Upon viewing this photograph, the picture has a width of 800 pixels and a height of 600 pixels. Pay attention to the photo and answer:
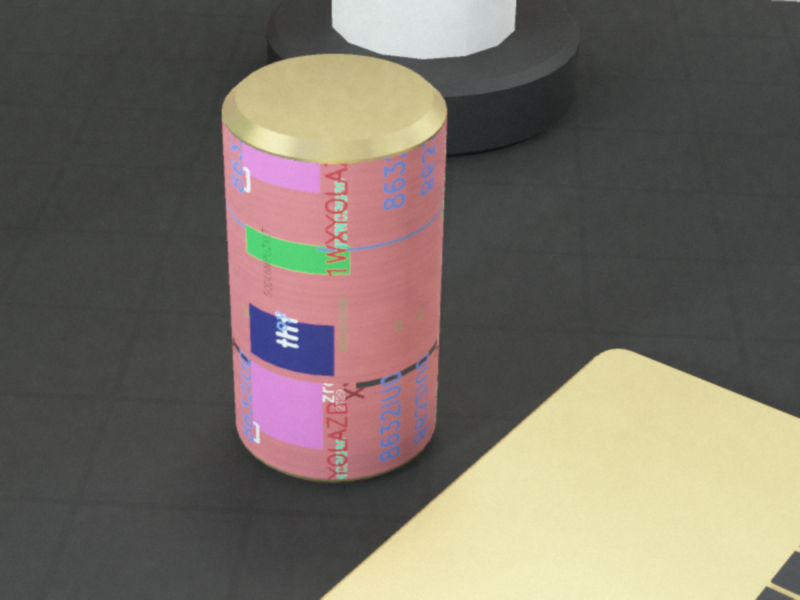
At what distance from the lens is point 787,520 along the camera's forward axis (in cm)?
49.4

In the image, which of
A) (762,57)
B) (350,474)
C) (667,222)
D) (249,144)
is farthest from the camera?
(762,57)

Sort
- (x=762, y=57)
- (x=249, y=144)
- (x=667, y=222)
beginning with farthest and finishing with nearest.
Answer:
1. (x=762, y=57)
2. (x=667, y=222)
3. (x=249, y=144)

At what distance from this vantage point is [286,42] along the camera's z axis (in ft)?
2.373

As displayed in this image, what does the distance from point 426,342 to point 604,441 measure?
0.220 feet

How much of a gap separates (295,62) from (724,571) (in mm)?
197

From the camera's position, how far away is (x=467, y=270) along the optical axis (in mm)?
633

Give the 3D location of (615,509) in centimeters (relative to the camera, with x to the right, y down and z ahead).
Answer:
(6.5, 6.3, 49.7)

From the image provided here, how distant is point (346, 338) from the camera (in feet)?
1.604

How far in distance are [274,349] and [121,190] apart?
0.684 ft

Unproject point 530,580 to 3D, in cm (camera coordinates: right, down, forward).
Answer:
(3.7, 8.0, 47.0)

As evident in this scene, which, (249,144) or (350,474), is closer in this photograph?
(249,144)

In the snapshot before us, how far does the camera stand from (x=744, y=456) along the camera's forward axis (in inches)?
20.46

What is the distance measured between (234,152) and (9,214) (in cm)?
22.0

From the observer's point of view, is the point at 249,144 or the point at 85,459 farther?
the point at 85,459

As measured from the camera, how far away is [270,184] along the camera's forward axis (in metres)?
0.466

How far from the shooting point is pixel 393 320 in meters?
0.492

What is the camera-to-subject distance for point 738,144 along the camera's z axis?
2.379ft

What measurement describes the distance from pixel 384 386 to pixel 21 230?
0.215m

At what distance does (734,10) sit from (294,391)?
44.2 cm

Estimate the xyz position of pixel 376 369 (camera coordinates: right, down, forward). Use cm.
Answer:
(-0.7, 2.1, 49.8)

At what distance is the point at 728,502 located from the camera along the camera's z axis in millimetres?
501
